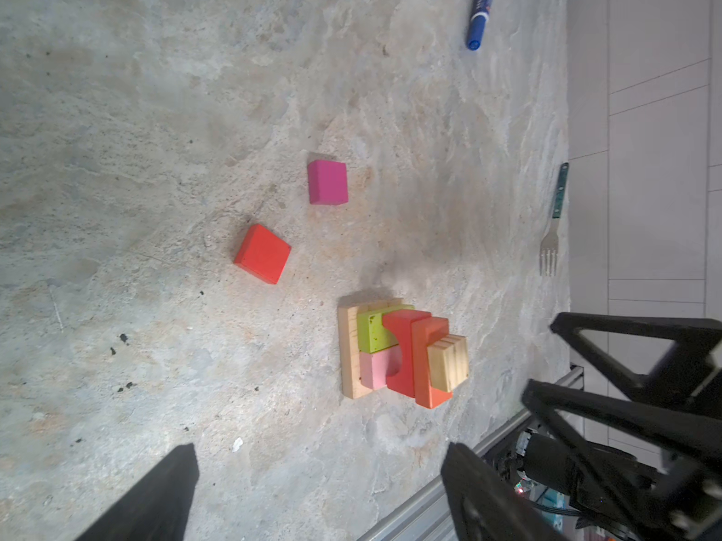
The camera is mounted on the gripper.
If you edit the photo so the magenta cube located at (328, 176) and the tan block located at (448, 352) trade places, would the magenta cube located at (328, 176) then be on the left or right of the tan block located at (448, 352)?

right

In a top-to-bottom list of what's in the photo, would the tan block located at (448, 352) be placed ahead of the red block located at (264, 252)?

no

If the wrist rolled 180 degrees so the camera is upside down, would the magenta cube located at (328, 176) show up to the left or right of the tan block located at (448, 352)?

right

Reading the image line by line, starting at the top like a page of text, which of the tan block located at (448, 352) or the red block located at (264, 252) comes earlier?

the red block

